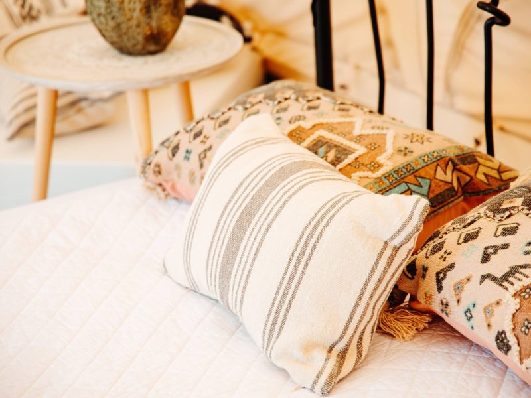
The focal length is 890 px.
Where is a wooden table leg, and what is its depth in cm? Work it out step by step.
Location: (43, 140)
Edges: (39, 199), (47, 88)
Size in the image = sqrt((47 - 39)^2 + (199 - 88)^2) = 111 px
True size ≈ 24.6 cm
Depth = focal length * true size / size in the image = 890 * 24.6 / 111 = 197.2 cm
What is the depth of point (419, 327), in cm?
129.7
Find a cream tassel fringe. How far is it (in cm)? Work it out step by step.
Location: (402, 322)
Edges: (378, 321), (429, 322)
Size in the image = sqrt((429 - 378)^2 + (322 - 321)^2) = 51 px
True size ≈ 7.5 cm
Depth = focal length * true size / size in the image = 890 * 7.5 / 51 = 130.9 cm
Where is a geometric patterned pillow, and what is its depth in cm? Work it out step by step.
Location: (340, 146)
Edges: (162, 141), (516, 173)
Size in the image = sqrt((516 - 162)^2 + (173 - 141)^2) = 355 px
True size ≈ 56.6 cm
Depth = focal length * true size / size in the image = 890 * 56.6 / 355 = 141.9 cm
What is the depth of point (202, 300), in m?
1.418
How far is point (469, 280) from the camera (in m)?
1.201
